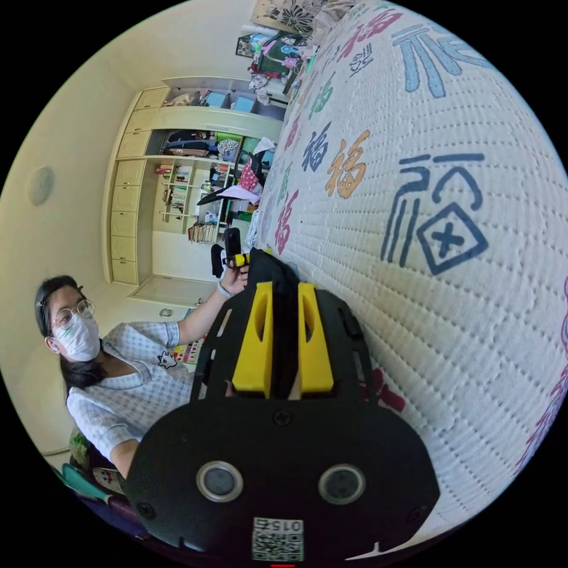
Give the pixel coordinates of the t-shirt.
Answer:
(269, 268)

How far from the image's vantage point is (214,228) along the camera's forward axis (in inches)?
82.42

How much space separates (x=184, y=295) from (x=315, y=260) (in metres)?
2.629

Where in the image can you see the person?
(116, 391)

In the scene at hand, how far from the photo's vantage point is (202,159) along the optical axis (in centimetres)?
164.4

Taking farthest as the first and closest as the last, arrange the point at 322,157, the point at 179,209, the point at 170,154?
the point at 179,209 → the point at 170,154 → the point at 322,157

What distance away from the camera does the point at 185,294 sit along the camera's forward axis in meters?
2.307

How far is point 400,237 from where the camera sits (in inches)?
2.62

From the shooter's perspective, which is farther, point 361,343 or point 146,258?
point 146,258

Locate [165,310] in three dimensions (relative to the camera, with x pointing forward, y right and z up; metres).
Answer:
(1.851, -1.528, -0.333)

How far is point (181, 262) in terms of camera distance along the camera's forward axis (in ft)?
8.370

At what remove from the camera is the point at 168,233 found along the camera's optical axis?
2294 millimetres

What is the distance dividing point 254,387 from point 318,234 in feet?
0.431

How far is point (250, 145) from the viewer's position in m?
1.713

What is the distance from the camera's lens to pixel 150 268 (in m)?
2.371

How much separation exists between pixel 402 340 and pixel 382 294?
24mm

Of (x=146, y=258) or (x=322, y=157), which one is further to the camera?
(x=146, y=258)

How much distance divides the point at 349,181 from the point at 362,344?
11.2 centimetres

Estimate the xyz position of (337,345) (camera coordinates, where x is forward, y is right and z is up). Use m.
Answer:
(0.073, 0.025, -0.029)
